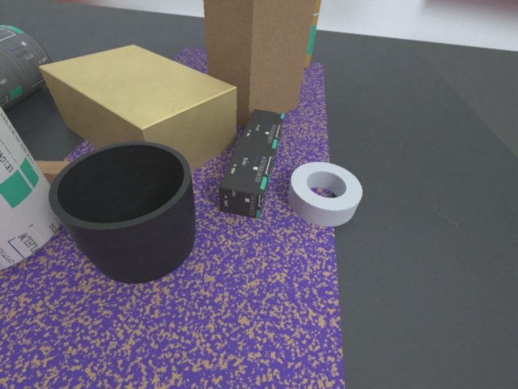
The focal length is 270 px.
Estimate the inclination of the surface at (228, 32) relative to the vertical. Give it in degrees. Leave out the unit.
0
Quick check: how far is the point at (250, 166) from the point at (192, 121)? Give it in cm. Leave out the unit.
6
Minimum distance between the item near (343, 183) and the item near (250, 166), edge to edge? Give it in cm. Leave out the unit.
2
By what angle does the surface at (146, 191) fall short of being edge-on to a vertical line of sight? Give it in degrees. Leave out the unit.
4
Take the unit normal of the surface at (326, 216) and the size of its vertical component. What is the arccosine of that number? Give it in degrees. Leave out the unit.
90
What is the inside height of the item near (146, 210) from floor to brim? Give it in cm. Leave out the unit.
6
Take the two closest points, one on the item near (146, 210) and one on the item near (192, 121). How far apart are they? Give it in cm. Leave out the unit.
1
